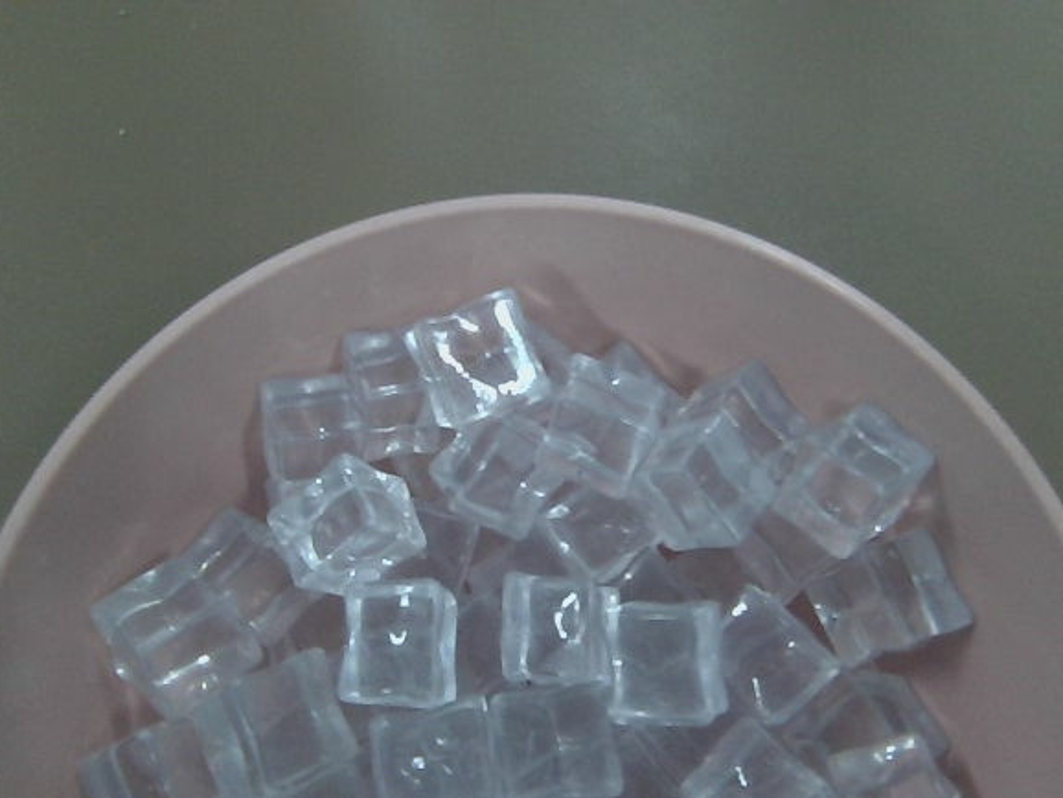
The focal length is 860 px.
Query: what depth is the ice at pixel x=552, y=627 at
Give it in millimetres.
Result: 181 millimetres, roughly.
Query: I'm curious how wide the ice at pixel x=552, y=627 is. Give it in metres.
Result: Approximately 0.02 metres.
